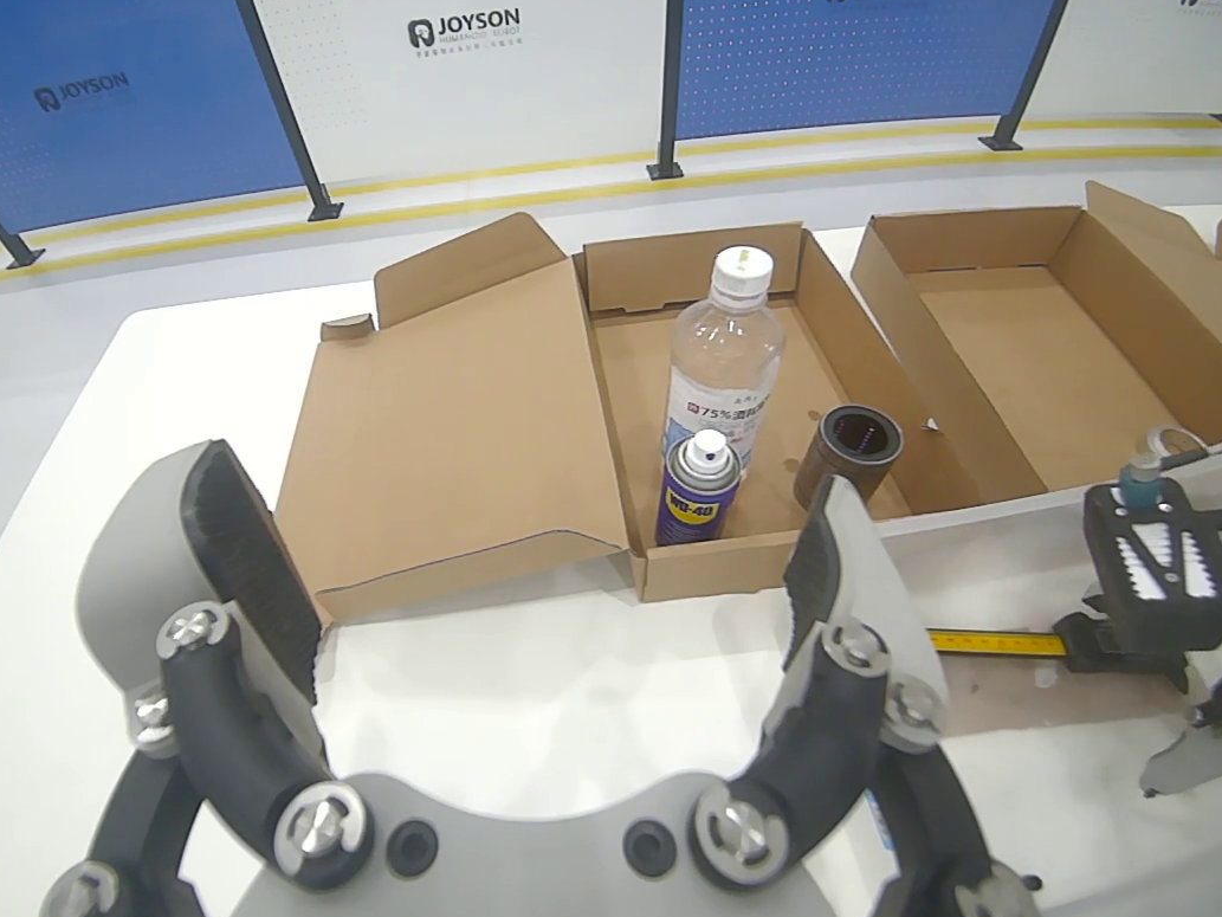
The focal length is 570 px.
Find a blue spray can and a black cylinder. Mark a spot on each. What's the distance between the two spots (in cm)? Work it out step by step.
Blue spray can: pixel (694, 495), depth ≈ 32.3 cm
Black cylinder: pixel (851, 458), depth ≈ 34.8 cm
Offset across the image ≈ 10.7 cm
Depth offset = 34.8 − 32.3 = 2.5 cm
Distance = √(offset across the image² + depth offset²) = √(10.7² + 2.5²) = 11.0 cm
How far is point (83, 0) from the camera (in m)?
1.84
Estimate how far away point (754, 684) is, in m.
0.34
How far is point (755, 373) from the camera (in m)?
0.33
